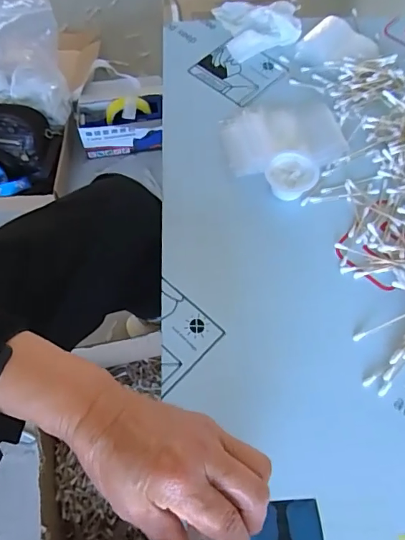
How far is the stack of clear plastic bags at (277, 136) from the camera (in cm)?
50.0
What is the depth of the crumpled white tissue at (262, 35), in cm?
58.8
